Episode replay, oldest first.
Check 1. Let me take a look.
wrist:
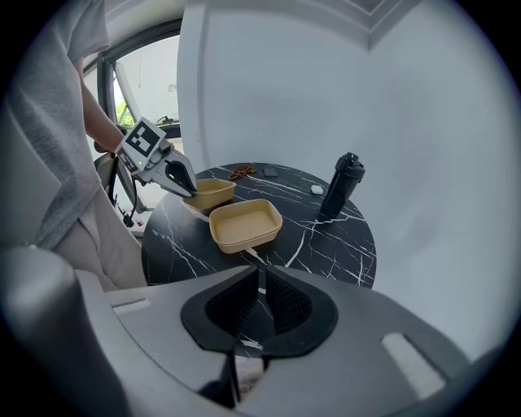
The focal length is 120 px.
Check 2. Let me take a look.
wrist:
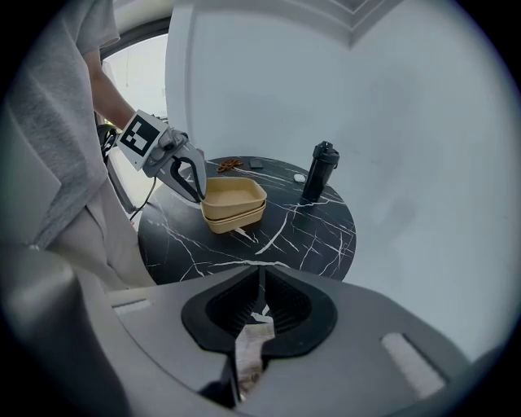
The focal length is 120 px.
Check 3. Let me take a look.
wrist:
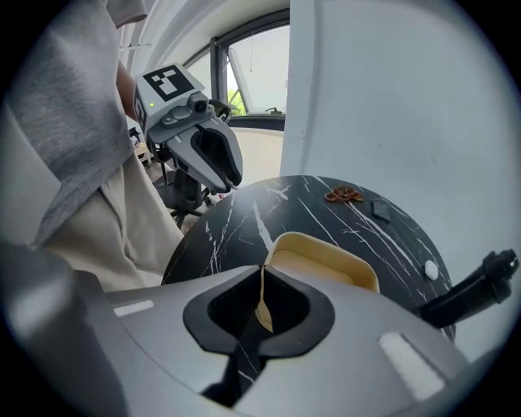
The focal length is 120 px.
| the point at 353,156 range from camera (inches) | 17 |
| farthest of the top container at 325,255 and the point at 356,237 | point at 356,237 |
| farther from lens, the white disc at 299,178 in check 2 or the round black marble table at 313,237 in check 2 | white disc |
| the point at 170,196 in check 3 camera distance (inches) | 33 |
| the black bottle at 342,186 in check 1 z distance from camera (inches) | 13 |
